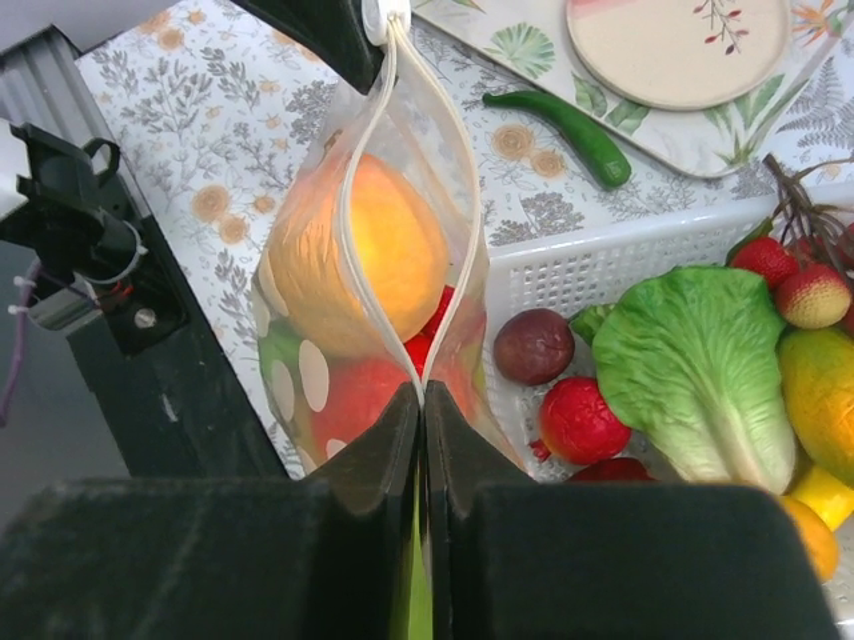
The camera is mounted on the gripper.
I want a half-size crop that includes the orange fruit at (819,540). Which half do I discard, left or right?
left

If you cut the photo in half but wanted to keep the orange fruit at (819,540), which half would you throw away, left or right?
left

